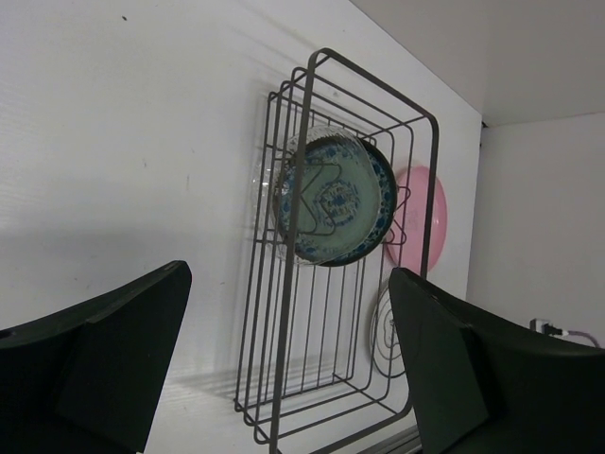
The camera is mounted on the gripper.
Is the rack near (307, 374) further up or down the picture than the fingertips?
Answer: The rack near (307, 374) is further down in the picture.
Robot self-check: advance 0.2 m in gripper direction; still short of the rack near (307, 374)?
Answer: no
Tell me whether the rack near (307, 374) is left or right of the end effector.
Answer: The answer is right.
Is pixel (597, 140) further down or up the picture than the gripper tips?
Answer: In the picture, pixel (597, 140) appears further up.
